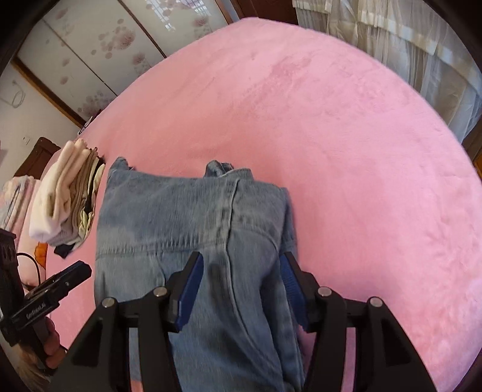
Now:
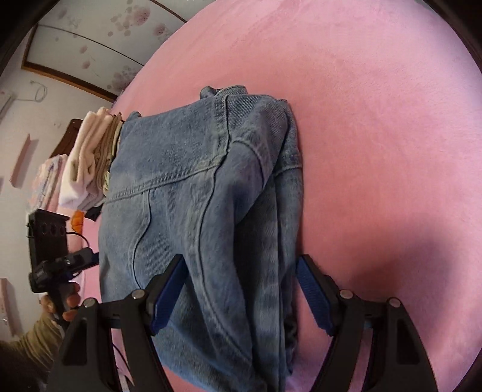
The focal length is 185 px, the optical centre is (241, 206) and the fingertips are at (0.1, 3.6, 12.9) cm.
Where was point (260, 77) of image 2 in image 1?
[259, 158]
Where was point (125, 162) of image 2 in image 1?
[120, 216]
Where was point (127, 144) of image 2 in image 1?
[118, 196]
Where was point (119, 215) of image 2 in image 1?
[124, 273]
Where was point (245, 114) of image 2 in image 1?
[255, 200]
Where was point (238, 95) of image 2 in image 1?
[247, 180]
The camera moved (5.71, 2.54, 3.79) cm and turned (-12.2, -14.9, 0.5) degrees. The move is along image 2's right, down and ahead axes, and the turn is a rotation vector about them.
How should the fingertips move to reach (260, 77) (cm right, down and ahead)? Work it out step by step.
Same point in image 1: (259, 158)
Lens distortion: noticeable, but triangulation still works here
Corrected for the turn = (259, 158) rotated by (12.2, 14.9, -0.5) degrees = (313, 107)
Parallax in x = 313 − 260 = 53 px
Pixels from centre = 313 − 241 = 72 px
Depth = (focal length × move right − pixels from centre × move ahead) / parallax = (185 × 5.71 − 72 × 3.79) / 53 = (1056.35 − 272.88) / 53 = 783.47 / 53 = 14.8 cm
Right of the camera ≈ 1.9 cm
Down from the camera ≈ -12.6 cm
Offset = (right, down, depth) − fingertips = (1.9, -12.6, 14.8) − (0.1, 3.6, 12.9) = (1.8, -16.2, 1.9) cm
Would the fingertips close on that exact spot? no
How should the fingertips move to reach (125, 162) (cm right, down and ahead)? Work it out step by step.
Same point in image 1: (120, 216)
Lens distortion: too large to triangulate
Depth ≈ 19.4 cm
Right of the camera ≈ -14.4 cm
Down from the camera ≈ -5.6 cm
Offset = (right, down, depth) − fingertips = (-14.4, -5.6, 19.4) − (0.1, 3.6, 12.9) = (-14.5, -9.2, 6.5) cm
Would the fingertips close on that exact spot? no
